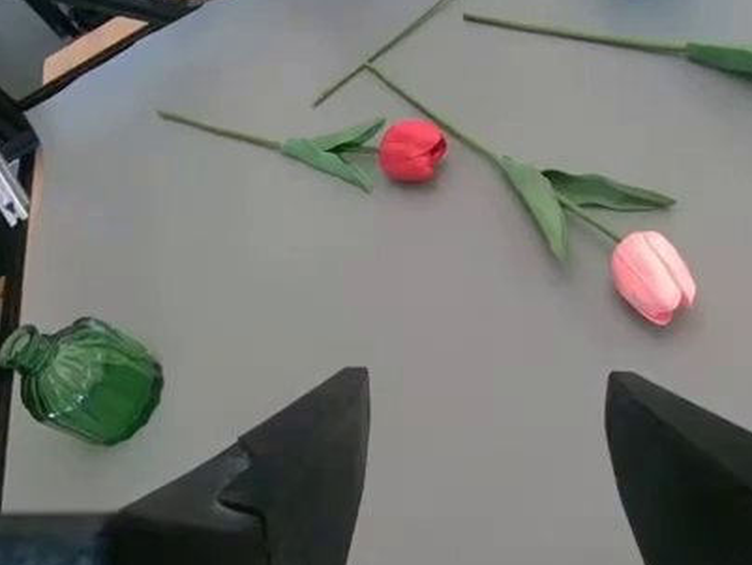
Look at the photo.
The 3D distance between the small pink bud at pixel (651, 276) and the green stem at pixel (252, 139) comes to 34 cm.
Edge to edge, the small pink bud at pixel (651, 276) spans 3 cm.
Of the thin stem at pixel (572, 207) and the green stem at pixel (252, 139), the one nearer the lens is the thin stem.
